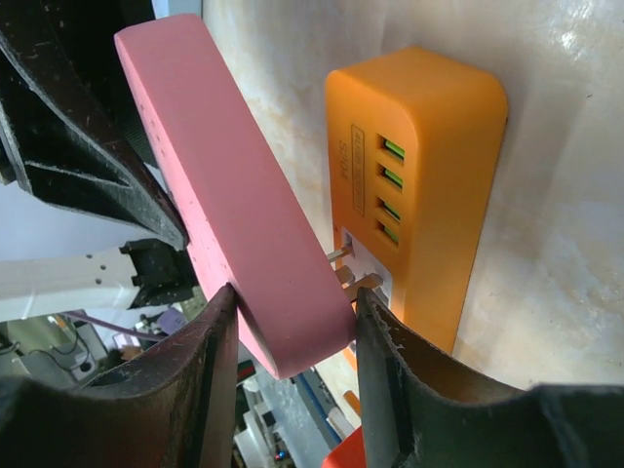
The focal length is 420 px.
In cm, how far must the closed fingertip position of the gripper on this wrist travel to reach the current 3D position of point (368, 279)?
2.8

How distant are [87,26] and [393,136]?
0.154 m

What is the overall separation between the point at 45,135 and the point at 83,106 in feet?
0.112

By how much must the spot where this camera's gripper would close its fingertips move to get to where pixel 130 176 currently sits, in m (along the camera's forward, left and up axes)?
(0.034, 0.076, 0.046)

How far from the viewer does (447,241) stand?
135 millimetres

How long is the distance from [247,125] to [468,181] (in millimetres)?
72

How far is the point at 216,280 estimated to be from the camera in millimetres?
168

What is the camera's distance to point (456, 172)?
0.391 ft

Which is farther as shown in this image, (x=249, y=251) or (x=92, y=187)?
(x=92, y=187)

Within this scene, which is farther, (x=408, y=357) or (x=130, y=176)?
(x=130, y=176)

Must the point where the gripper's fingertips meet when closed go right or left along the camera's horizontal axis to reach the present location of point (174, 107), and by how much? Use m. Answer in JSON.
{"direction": "left", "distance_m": 0.042}

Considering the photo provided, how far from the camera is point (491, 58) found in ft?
0.377

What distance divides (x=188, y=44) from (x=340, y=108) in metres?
0.059

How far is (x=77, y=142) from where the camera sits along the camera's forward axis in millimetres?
186

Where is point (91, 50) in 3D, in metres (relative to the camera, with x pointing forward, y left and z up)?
(0.192, 0.101, 0.084)

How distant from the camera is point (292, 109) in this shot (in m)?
0.246

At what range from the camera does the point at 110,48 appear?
7.82 inches

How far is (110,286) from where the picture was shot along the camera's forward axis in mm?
495

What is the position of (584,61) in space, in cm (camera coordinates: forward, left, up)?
(9.4, -6.1, 3.9)

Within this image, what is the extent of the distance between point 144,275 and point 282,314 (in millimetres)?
449

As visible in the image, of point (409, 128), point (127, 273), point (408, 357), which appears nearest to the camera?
point (408, 357)

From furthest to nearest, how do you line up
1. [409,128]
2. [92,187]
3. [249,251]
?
[92,187]
[249,251]
[409,128]

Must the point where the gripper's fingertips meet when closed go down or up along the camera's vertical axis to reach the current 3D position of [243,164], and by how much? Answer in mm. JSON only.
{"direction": "up", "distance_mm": 44}

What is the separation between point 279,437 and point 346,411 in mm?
652

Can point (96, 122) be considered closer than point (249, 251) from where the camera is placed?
No

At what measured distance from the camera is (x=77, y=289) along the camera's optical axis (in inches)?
18.48

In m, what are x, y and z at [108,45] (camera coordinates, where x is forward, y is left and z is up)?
(0.197, 0.095, 0.088)
